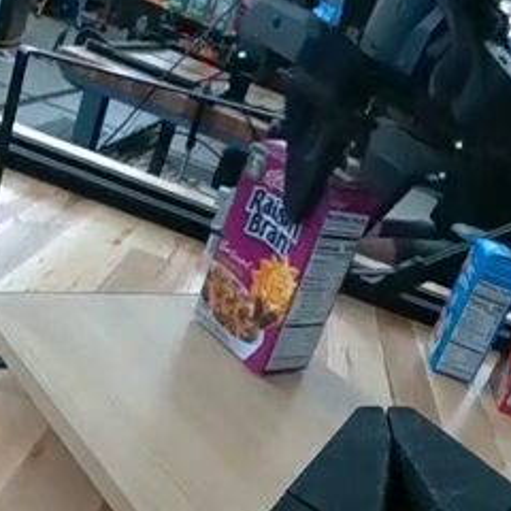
In a left-to-right mirrored copy of this picture, which half holds the blue cereal box located at (492, 273): left or right? left
Where should a text box go to avoid covering the blue cereal box located at (492, 273), right or left? left
